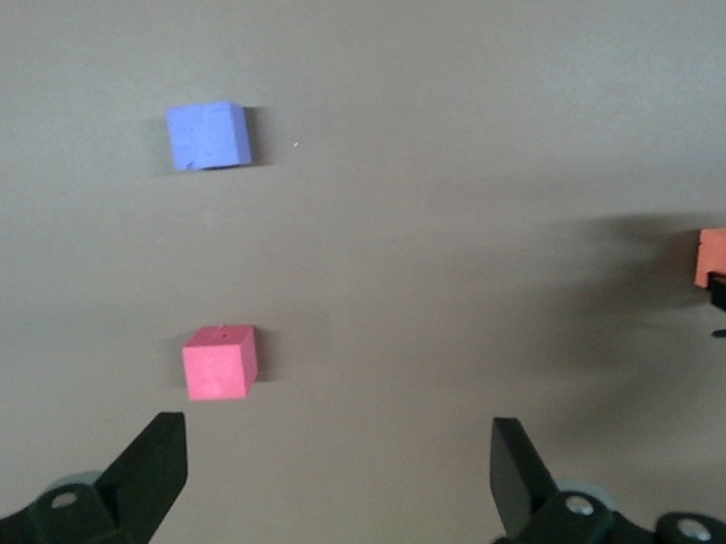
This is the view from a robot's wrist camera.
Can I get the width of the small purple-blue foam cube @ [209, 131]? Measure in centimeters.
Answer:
around 7.1 cm
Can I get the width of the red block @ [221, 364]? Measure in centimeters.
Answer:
around 7.4 cm
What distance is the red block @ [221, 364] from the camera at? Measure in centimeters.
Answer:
around 53.3 cm
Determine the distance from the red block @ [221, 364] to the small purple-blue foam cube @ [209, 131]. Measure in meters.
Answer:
around 0.234 m
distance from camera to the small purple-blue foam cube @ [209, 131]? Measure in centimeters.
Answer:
around 48.7 cm
